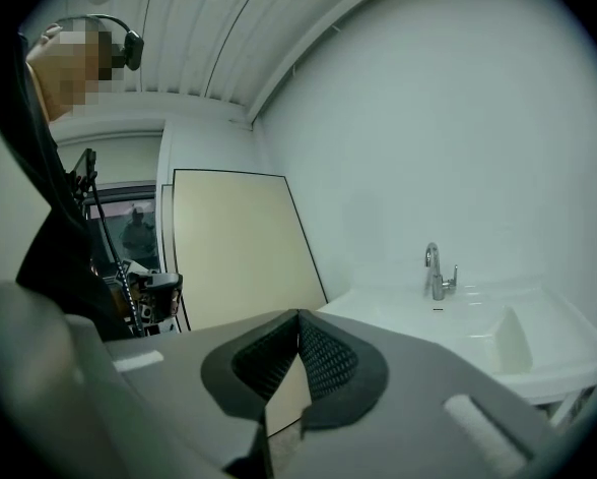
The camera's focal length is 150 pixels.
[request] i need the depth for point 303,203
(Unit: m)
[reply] 1.229 m
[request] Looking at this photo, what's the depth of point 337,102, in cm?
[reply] 82.5 cm
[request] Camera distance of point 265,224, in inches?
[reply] 42.5 in
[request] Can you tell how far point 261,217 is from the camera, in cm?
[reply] 108.4 cm
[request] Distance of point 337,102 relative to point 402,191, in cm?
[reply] 77.6 cm
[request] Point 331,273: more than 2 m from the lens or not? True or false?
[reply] False
